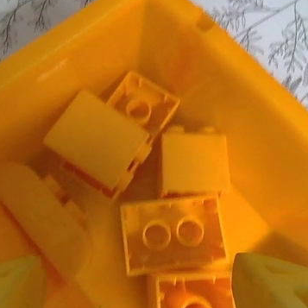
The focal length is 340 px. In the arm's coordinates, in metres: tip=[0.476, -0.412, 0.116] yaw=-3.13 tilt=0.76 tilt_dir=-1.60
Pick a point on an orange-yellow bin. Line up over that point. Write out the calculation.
Orange-yellow bin: pixel (9, 111)
Where the gripper would land: (133, 263)
Error right in the picture ≈ -0.048 m
Error up in the picture ≈ 0.058 m
Picture right, in the arm's axes = (cos(yaw), sin(yaw)) = (cos(-3.13), sin(-3.13)) = (-1.000, -0.012)
Picture up, in the arm's axes = (-sin(yaw), cos(yaw)) = (0.012, -1.000)
Move = error right · picture right + error up · picture up = -0.048 · (-1.000, -0.012) + 0.058 · (0.012, -1.000) = (0.049, -0.057) m
New position = tip + move = (0.476, -0.412) + (0.049, -0.057) = (0.525, -0.469) m
Distance to move = √(0.049² + (-0.057)²) = 0.075 m
Lined up already (within 0.02 m)? 0.075 ≥ 0.02, so no
